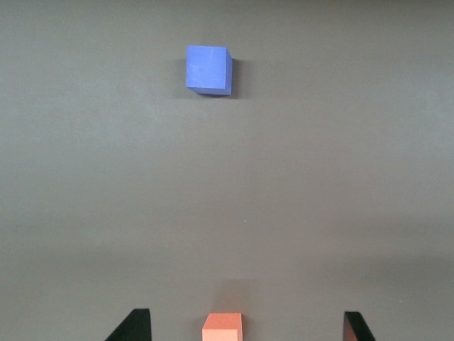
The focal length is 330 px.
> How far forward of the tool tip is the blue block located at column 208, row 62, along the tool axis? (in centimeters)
35.2
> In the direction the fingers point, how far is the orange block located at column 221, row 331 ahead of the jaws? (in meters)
0.374
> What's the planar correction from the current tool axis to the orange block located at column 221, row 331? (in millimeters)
71 left; 211 down
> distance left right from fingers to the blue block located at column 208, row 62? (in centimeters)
8.1 left
